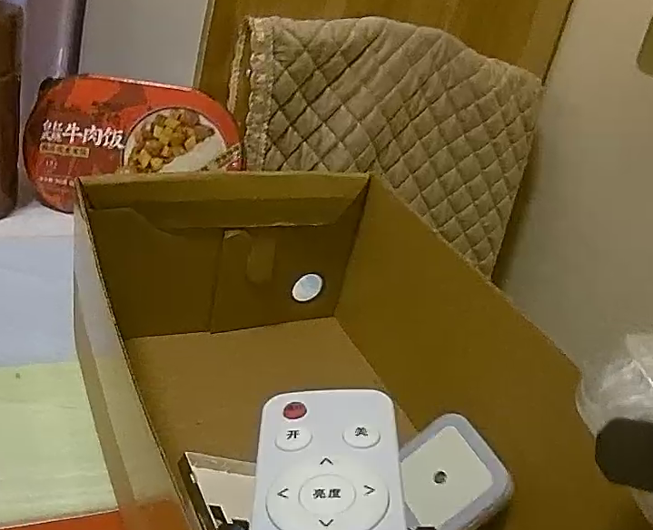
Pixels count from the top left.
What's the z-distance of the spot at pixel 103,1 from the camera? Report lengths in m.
1.163
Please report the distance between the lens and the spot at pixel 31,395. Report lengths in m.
0.407
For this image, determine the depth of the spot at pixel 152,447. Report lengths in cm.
22.8
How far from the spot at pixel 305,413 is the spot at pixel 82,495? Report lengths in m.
0.227
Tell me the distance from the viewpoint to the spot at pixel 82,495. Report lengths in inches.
13.8
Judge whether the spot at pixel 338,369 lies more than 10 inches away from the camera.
yes
